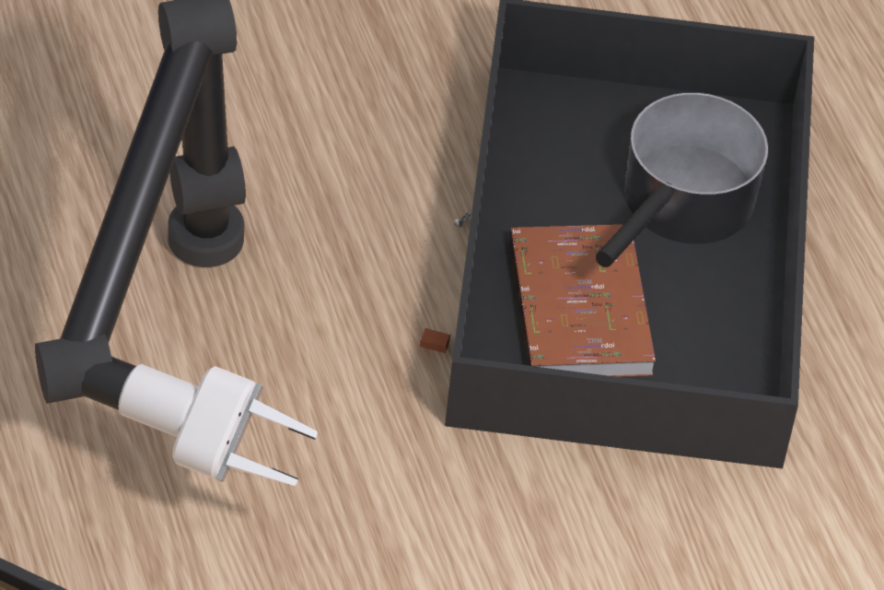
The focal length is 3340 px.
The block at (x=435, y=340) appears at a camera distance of 3.99 m.
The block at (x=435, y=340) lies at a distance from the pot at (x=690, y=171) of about 0.44 m.
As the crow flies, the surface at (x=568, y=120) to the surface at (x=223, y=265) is 0.50 m.
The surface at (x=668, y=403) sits 3.85 m from the camera.
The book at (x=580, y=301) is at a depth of 4.02 m.
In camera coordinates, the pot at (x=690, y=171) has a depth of 4.21 m.
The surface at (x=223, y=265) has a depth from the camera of 4.06 m.
